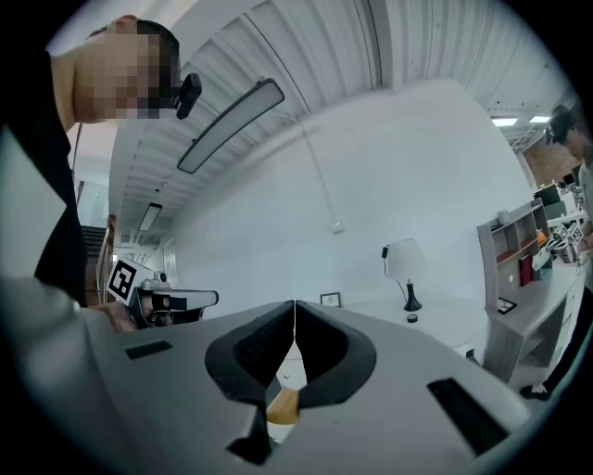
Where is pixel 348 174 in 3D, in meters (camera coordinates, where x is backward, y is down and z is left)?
(-1.020, -0.461, -0.423)

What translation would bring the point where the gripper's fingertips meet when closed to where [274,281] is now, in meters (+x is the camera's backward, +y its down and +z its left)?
(-1.097, 0.384, 0.180)

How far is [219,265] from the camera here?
1.55 m

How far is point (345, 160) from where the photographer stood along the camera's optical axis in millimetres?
1043

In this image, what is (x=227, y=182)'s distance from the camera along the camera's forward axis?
5.424 feet

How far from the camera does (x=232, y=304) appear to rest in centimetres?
140.9

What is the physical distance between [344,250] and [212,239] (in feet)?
5.21

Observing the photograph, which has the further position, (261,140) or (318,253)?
(261,140)

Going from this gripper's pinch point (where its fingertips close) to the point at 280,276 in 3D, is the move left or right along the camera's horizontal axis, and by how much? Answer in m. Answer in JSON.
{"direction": "left", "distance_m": 0.127}

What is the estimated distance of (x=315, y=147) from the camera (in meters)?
1.17

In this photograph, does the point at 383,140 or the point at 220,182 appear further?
the point at 220,182

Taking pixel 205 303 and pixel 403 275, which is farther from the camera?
pixel 403 275

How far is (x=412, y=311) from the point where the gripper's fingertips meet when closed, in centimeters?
85.0

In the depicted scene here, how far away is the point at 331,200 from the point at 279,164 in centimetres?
67.7

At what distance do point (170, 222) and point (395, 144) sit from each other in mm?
3878

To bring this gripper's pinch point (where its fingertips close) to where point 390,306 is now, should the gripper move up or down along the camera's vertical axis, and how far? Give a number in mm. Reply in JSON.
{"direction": "down", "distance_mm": 430}

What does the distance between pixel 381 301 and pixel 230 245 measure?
153.5 cm

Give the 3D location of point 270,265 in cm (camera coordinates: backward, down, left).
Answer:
(-124.3, 30.1, 23.3)

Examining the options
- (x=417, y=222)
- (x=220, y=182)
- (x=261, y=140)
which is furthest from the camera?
(x=220, y=182)

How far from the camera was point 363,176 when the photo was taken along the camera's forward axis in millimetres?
968

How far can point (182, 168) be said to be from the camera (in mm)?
1080

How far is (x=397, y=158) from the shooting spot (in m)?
0.86

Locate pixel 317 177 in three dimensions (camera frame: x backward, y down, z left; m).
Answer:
(-1.132, -0.470, -0.185)

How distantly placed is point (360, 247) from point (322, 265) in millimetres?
314

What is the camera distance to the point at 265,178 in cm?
137.7

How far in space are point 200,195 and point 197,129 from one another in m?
1.11

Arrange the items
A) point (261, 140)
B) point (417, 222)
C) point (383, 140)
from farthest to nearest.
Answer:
point (261, 140) → point (383, 140) → point (417, 222)
